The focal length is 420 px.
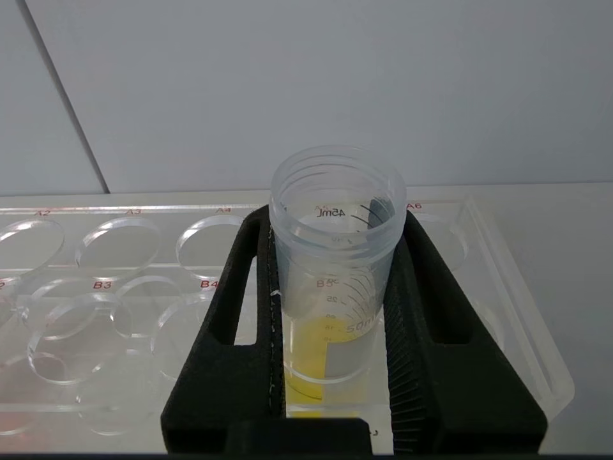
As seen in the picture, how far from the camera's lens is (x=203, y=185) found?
281 mm

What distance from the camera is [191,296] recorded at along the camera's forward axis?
193 millimetres

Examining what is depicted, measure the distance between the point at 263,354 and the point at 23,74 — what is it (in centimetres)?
22.6

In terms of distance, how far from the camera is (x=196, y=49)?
21.7 cm

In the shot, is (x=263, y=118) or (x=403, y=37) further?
(x=263, y=118)

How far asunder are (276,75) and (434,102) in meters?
0.092

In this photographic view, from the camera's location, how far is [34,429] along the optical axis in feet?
0.532

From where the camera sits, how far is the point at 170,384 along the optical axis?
0.175 m

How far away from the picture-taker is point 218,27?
8.28 inches

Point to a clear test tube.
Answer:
(336, 211)

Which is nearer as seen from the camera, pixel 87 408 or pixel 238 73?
pixel 87 408

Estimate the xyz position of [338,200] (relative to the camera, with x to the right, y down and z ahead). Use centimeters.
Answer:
(1.1, -1.0, 14.4)

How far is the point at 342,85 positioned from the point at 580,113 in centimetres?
14.4

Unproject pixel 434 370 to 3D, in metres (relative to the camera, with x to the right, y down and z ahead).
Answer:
(0.027, 0.030, 0.089)

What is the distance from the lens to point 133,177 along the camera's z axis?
0.902 feet

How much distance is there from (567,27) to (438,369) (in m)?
0.212

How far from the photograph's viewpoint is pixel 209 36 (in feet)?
0.698

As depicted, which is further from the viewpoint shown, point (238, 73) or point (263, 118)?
point (263, 118)
